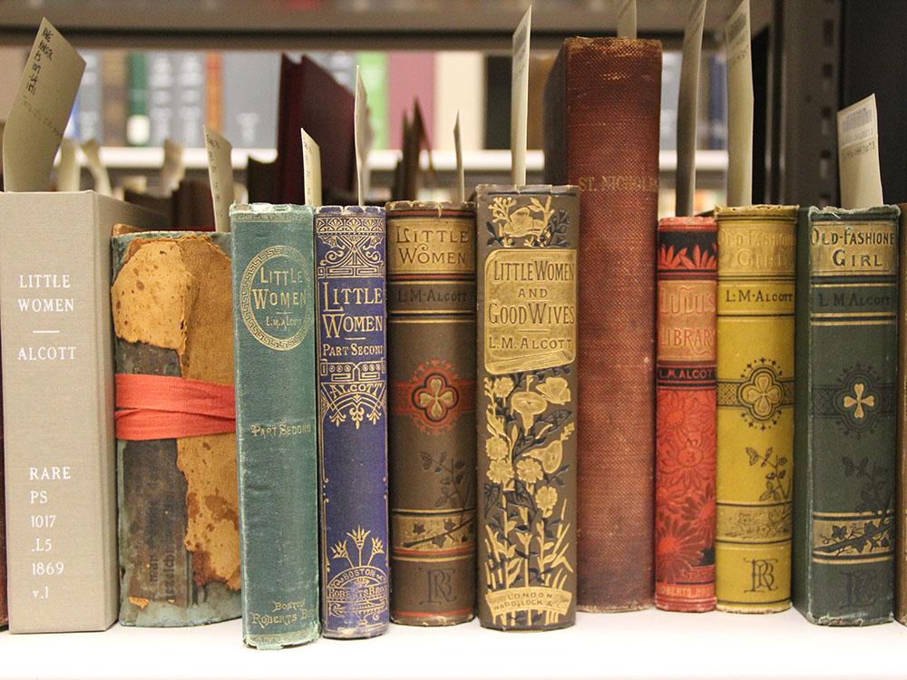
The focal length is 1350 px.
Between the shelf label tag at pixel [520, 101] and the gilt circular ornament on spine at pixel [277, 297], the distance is 13.5 cm.
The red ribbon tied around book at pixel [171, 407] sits 56.1 cm from the camera.
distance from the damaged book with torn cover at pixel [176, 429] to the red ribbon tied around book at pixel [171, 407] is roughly 0.9 cm
